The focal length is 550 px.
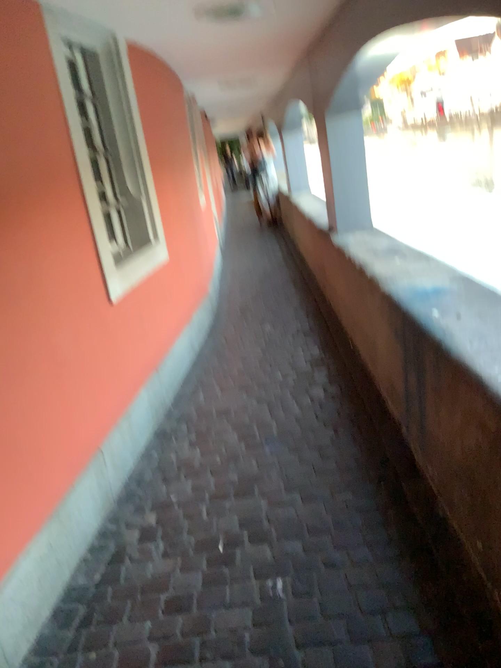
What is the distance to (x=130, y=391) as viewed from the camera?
276cm

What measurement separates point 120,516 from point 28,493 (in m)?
0.57

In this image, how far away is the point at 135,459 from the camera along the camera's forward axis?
8.63 ft

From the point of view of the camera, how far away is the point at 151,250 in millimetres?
3227

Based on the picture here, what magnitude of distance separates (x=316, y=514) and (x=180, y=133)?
338cm

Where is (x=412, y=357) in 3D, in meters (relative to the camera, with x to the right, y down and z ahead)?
(0.63, 0.12, 2.12)

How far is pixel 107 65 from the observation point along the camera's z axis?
2.99m

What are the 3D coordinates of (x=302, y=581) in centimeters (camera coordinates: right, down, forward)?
(17, 82, 177)

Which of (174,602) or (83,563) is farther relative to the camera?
(83,563)

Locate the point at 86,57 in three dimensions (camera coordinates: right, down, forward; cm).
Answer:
(-85, -140, 287)

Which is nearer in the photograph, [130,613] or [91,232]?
[130,613]

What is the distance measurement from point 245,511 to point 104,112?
2263 mm

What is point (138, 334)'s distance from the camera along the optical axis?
9.73 feet

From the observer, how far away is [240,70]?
4.39 m

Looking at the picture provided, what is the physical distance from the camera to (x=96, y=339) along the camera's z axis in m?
2.42

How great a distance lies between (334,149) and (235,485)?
2.71 meters

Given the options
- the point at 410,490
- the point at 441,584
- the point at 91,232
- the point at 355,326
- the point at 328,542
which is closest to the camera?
the point at 441,584

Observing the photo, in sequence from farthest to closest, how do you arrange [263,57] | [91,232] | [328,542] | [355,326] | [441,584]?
[263,57], [355,326], [91,232], [328,542], [441,584]

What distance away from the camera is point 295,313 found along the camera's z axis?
449cm

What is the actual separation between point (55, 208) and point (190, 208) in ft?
7.67

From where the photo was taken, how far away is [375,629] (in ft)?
5.13

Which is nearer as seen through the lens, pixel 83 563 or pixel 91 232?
pixel 83 563

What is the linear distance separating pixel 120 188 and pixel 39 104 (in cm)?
110
